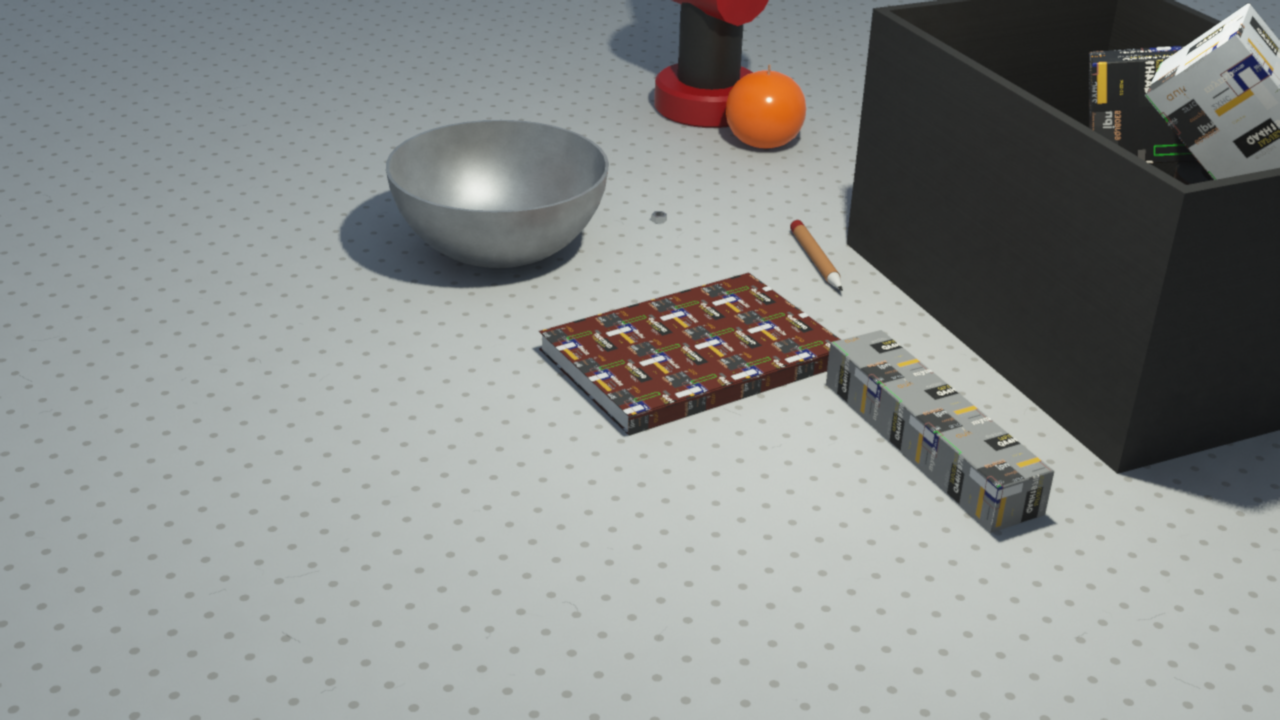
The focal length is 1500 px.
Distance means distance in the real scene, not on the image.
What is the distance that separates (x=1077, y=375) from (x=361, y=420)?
523mm

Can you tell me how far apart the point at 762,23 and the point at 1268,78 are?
0.922 metres

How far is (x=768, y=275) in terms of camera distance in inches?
51.38

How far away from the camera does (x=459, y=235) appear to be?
123.5 cm

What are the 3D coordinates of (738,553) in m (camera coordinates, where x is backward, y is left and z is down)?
(-0.979, -0.064, 0.126)

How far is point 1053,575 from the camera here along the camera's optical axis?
38.14 inches

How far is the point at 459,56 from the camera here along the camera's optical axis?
1.739 metres

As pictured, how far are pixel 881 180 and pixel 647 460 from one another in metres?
0.373

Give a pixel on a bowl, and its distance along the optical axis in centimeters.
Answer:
(497, 182), 138.5 centimeters

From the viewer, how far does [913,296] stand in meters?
1.272

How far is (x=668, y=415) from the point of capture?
1.102 meters

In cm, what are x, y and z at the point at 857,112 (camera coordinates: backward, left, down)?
(-162.8, -23.6, -26.9)

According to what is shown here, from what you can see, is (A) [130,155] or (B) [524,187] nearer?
(B) [524,187]

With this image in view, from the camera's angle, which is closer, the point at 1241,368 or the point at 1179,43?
the point at 1241,368

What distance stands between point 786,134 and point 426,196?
1.256ft

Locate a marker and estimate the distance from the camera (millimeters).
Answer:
[816,254], 1316 millimeters

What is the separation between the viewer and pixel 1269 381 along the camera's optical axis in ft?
3.560

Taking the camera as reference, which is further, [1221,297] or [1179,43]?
[1179,43]

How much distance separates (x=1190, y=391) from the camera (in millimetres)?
1054
